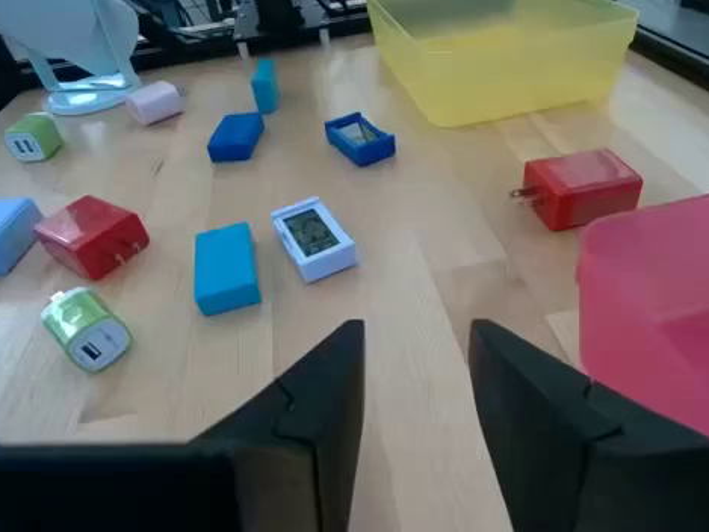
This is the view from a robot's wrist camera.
Q1. Give your best guess for how wide the red plug block located at (92, 235) is. Round it.
A1. roughly 6 cm

Q2. How far off is the digital display located at (307, 227) from whoever took this picture? Round it.
A2. Around 31 cm.

